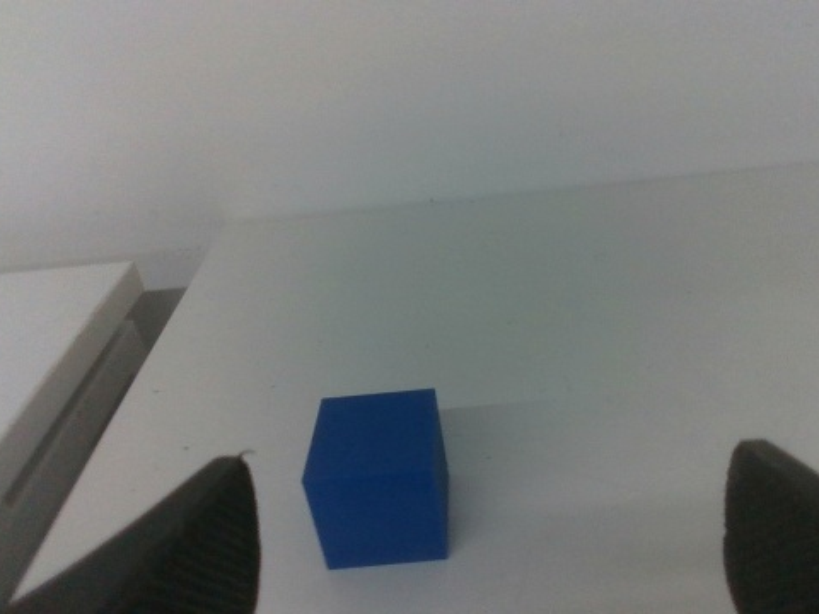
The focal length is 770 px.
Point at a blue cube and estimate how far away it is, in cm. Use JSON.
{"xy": [377, 474], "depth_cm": 28.7}
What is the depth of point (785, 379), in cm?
39.2
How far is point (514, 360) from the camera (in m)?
0.430
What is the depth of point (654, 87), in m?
0.579
